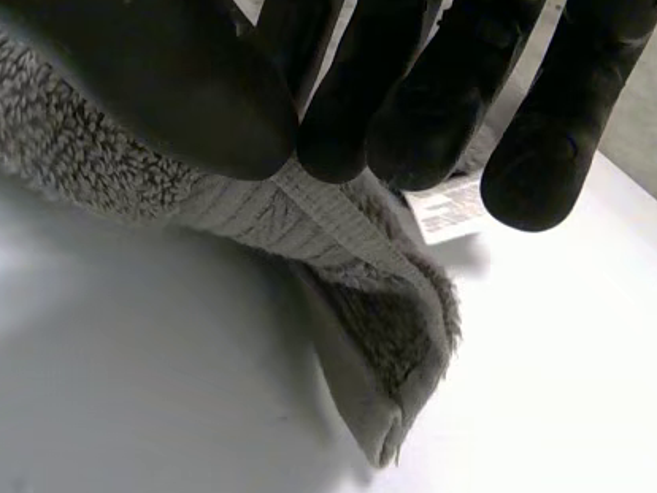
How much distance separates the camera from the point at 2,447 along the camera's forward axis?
0.161 metres

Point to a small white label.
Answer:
[446, 208]

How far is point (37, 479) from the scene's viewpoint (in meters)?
0.160

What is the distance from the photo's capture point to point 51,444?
0.167 meters

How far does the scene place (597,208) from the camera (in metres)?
0.506

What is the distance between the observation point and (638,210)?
551 millimetres

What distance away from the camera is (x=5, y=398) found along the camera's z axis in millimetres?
168

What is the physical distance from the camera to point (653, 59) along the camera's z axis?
56.8 centimetres
